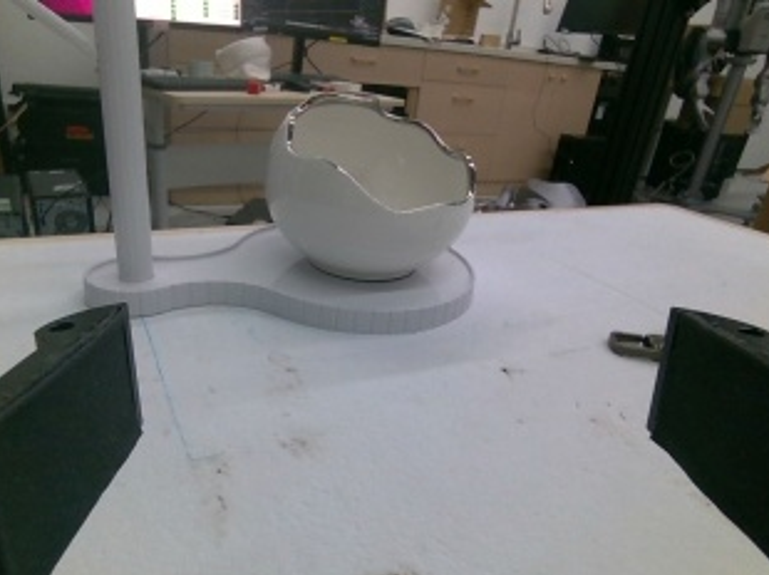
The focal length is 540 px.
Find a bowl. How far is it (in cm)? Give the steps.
Location: (385, 219)
Edge pixels: (272, 146), (454, 237)
Span in the image = √((454 - 272)² + (237 - 146)²) = 203 px
Real span ≈ 12.3 cm
Distance from the camera = focal length × real span / span in the image = 540 × 12.3 / 203 = 32.7 cm
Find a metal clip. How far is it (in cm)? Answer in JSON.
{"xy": [633, 345], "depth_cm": 32.1}
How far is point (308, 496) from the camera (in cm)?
19.8
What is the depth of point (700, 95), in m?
2.885
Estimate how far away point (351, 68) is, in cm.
239.3
